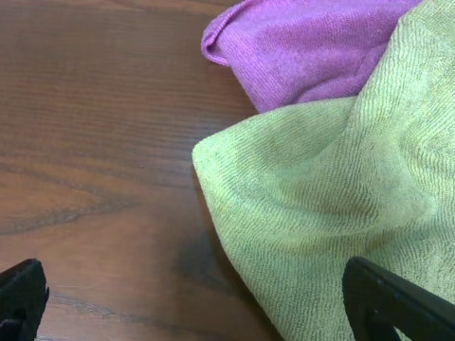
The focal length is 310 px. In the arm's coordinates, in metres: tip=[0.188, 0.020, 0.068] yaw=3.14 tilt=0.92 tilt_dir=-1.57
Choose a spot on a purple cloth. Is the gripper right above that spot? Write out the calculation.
Purple cloth: at (300, 47)
Where the gripper would land: (189, 304)
Offset right in the image ≈ 0.078 m
Offset up in the image ≈ 0.164 m
Image right, in the arm's axes = (cos(yaw), sin(yaw)) = (cos(3.14), sin(3.14)) = (-1.000, 0.002)
Image up, in the arm's axes = (-sin(yaw), cos(yaw)) = (-0.002, -1.000)
Move = offset right × image right + offset up × image up = 0.078 × (-1.000, 0.002) + 0.164 × (-0.002, -1.000) = (-0.078, -0.164) m
Goal = tip + move = (0.188, 0.020) + (-0.078, -0.164) = (0.110, -0.144) m
Length of the move = √((-0.078)² + (-0.164)²) = 0.182 m
Lined up (within 0.02 m)? 0.182 ≥ 0.02, so no
